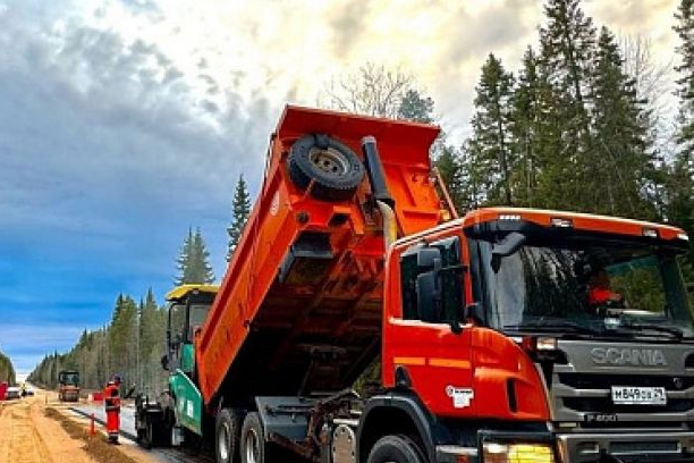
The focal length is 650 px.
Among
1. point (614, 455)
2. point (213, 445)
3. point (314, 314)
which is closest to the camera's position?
point (614, 455)

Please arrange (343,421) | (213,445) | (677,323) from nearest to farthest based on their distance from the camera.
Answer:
1. (677,323)
2. (343,421)
3. (213,445)

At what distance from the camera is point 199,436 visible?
12280 mm

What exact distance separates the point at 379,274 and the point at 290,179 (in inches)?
62.7

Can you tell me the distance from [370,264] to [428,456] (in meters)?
3.07

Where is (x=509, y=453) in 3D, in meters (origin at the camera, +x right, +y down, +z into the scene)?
(1.09, 1.54, 4.62)

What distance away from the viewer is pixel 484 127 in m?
31.8

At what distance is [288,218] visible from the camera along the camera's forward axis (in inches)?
301

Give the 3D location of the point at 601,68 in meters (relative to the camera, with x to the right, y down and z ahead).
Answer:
(8.87, -5.74, 24.86)

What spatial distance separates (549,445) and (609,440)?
42cm

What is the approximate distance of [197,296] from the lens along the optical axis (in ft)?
39.6

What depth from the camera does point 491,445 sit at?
183 inches

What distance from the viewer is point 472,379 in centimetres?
496

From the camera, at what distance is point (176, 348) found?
42.3 feet

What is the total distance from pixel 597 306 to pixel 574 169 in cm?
1801

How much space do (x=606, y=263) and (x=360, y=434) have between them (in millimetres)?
2603

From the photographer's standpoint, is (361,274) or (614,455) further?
(361,274)

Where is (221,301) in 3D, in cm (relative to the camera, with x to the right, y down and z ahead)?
(-198, 109, 987)

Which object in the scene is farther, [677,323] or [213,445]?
[213,445]

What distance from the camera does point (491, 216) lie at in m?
5.24

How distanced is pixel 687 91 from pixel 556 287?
29.0 m

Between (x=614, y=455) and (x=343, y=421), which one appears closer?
(x=614, y=455)

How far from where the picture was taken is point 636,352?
5.03m
